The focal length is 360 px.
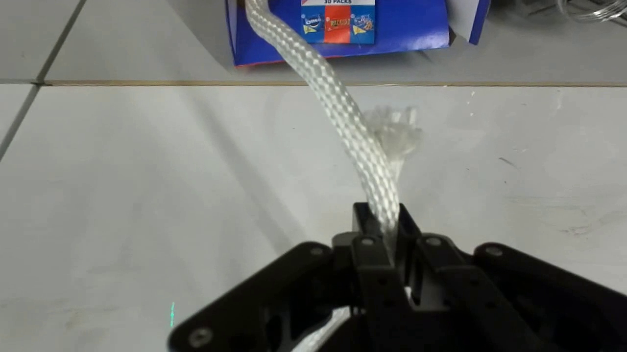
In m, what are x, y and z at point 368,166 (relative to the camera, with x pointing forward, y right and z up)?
(0.150, 0.022, 0.005)

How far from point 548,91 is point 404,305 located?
0.478 metres

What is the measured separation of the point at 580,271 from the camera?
305 millimetres

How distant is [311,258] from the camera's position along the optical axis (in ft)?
0.379

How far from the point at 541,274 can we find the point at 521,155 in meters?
0.317

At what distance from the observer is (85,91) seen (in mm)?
375

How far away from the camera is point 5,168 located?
31.0 centimetres

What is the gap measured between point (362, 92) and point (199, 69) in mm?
190

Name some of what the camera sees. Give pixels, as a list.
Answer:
- white rope (342,107)

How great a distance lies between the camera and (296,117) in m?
0.383

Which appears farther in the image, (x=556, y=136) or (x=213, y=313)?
(x=556, y=136)

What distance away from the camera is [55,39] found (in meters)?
0.419

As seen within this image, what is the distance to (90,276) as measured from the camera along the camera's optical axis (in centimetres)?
26.3

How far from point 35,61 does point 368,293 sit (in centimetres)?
46.6

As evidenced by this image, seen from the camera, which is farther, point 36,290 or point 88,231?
point 88,231

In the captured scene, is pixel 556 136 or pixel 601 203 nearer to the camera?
pixel 601 203

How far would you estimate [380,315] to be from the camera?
84 millimetres

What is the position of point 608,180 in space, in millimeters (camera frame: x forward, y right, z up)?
(371, 303, -2)
